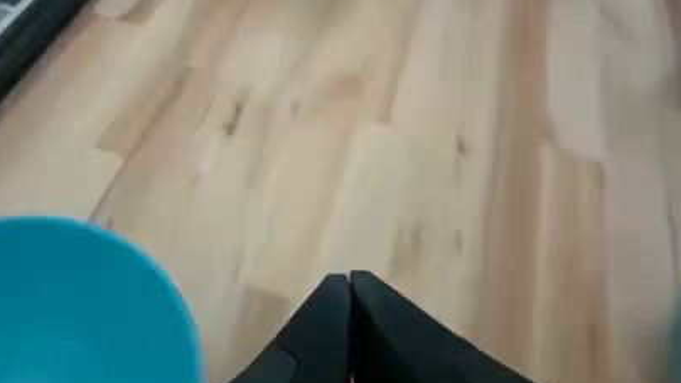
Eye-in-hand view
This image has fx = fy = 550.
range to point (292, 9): 443 mm.
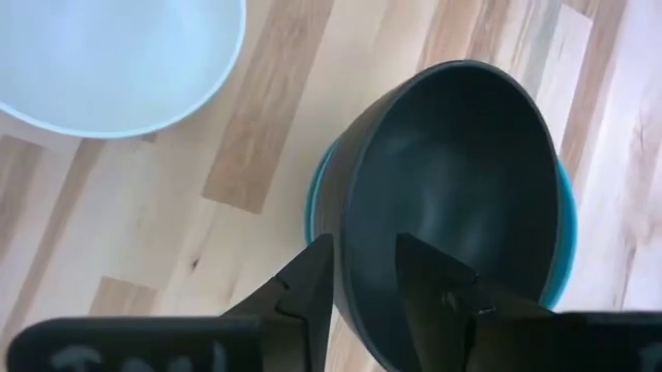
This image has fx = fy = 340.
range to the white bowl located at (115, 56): 233 mm.
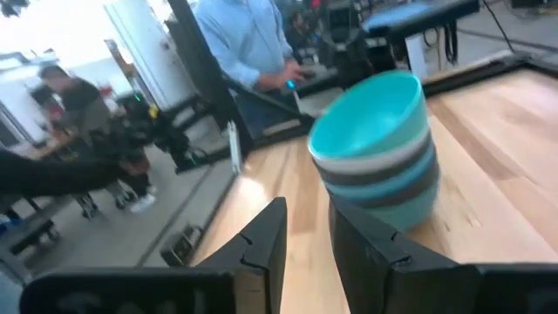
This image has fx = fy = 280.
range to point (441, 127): 572 mm.
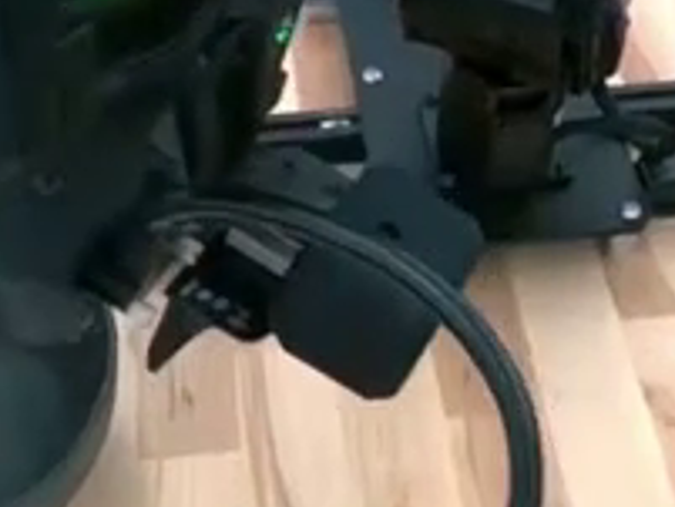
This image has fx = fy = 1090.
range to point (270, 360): 482 mm.
